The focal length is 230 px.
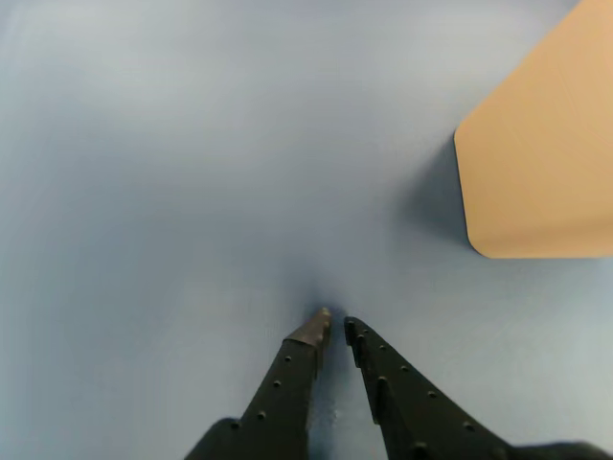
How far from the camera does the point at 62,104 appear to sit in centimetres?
13.7

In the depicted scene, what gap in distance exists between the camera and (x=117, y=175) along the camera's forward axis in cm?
13.4

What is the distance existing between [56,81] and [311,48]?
154 millimetres

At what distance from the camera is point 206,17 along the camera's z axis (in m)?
0.139

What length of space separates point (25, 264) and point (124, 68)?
0.127 m

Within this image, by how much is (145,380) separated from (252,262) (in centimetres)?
8.7

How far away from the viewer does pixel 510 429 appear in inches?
4.90

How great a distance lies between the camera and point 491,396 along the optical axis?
125mm

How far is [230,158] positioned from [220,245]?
4.9cm

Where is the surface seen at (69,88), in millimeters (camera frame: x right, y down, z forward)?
(-137, -84, 137)

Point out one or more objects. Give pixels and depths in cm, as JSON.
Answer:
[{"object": "table", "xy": [172, 172], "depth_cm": 13.3}]

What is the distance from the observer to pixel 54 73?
13.8 centimetres

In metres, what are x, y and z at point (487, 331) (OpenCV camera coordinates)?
(0.101, 0.055, 0.127)

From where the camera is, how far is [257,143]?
0.134 meters

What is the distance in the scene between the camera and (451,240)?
13.0cm
